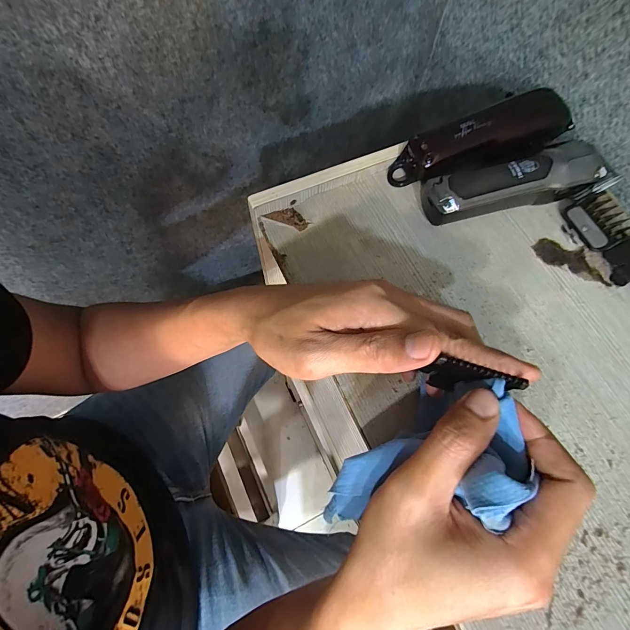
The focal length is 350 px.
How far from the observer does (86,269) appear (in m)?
0.596

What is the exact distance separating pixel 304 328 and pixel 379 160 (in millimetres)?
203

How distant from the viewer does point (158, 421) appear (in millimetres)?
504

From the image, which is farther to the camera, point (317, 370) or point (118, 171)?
point (118, 171)

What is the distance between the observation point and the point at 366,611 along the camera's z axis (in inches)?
6.89

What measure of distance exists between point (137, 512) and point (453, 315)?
1.298ft

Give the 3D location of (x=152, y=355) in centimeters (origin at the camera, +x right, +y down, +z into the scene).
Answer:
(-14.4, 3.6, 31.2)

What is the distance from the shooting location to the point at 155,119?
1.428 feet

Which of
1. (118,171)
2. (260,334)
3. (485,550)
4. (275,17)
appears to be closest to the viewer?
(485,550)

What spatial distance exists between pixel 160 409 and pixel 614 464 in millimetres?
513

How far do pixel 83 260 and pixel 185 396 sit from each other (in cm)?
28.3

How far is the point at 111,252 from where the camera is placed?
1.937 feet

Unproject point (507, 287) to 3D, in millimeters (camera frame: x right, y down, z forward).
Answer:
(160, -23, 289)

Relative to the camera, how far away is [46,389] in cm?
33.9

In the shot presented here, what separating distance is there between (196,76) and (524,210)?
1.275ft

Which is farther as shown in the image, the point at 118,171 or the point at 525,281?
the point at 118,171

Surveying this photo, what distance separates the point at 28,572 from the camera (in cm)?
25.4

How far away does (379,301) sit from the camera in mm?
192

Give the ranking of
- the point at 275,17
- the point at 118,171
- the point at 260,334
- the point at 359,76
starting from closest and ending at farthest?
the point at 260,334 → the point at 275,17 → the point at 118,171 → the point at 359,76

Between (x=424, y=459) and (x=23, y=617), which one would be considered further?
(x=23, y=617)

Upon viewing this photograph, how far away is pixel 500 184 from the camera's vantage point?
28.1 cm

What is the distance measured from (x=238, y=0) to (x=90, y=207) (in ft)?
1.058

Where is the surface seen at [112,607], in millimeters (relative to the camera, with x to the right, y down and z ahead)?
(-187, 270, 323)
